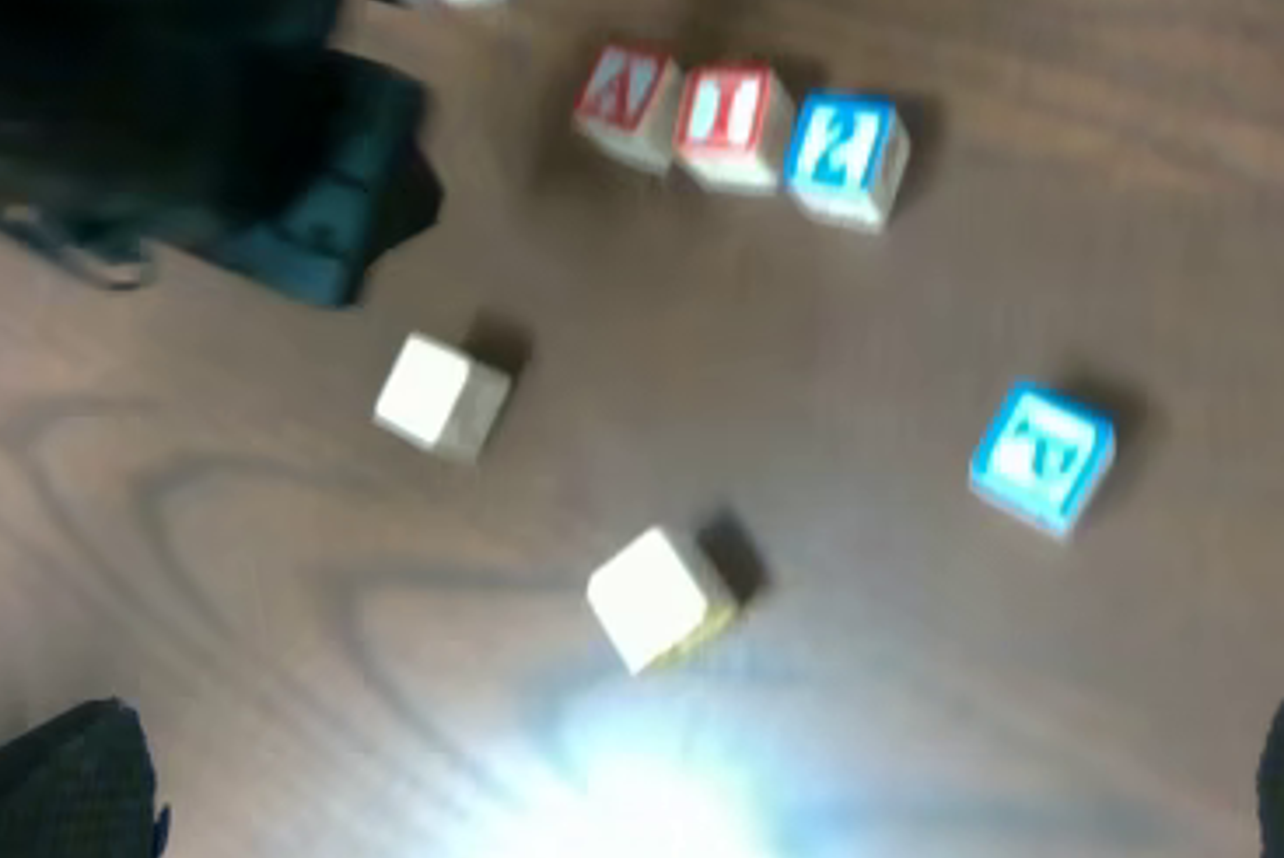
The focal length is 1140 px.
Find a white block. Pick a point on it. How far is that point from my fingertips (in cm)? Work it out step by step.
Where the fingertips would meet: at (686, 786), depth ≈ 9.5 cm
White block: at (439, 404), depth ≈ 39.4 cm
Ahead = object depth − fingertip depth = 39.4 − 9.5 = 29.9 cm
Right of the fingertips ≈ -8.6 cm
Down from the fingertips ≈ -2.3 cm
Distance = √(ahead² + right² + down²) = √(29.9² + (-8.6)² + (-2.3)²) = 31.2 cm
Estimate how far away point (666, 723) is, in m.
0.367
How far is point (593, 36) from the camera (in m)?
0.443
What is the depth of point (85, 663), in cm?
46.8
